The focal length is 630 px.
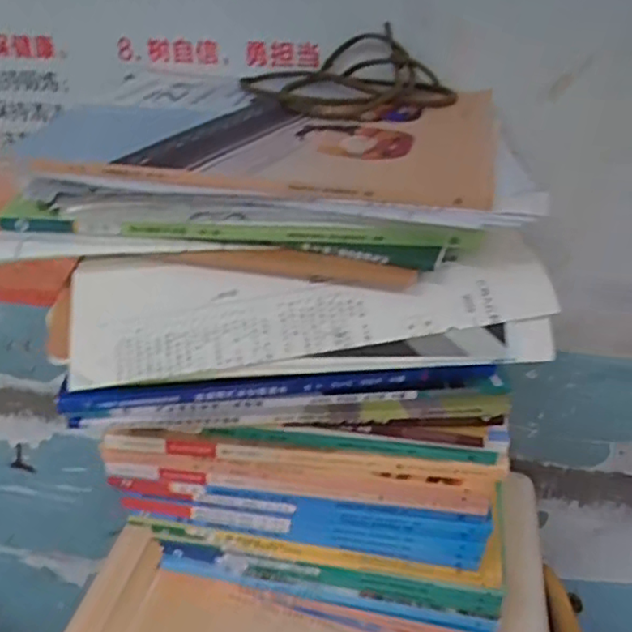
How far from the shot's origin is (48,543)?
976mm

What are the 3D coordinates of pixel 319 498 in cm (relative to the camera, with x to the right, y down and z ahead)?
(0.3, 14.0, 48.2)

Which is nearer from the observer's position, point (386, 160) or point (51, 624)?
point (386, 160)

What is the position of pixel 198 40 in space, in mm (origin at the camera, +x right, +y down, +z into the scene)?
(-96, -227, 520)

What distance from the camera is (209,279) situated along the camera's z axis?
0.367m

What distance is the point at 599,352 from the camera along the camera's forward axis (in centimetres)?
60.8

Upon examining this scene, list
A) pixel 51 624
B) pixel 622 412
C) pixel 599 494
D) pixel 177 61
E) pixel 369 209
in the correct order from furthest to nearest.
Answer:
pixel 51 624 > pixel 599 494 > pixel 622 412 > pixel 177 61 > pixel 369 209

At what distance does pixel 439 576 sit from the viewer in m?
0.506

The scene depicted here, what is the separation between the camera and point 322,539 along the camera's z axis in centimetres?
50.8

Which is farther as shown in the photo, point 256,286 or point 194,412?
point 194,412

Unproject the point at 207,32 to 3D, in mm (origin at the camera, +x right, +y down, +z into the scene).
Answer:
(-88, -232, 516)

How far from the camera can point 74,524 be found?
36.98 inches

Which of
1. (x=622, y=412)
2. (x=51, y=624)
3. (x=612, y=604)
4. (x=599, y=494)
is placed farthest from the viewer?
(x=51, y=624)

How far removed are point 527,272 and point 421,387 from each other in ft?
0.321

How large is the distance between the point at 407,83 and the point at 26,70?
0.338 metres

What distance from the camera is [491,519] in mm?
468

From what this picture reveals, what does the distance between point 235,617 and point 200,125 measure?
40.8 centimetres

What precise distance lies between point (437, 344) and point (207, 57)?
1.097 feet

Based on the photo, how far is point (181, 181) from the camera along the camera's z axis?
1.173ft

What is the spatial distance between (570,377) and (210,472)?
375 millimetres

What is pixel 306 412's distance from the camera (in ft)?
1.321

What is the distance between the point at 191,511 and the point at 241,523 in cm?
4.3

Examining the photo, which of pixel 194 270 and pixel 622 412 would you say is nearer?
pixel 194 270
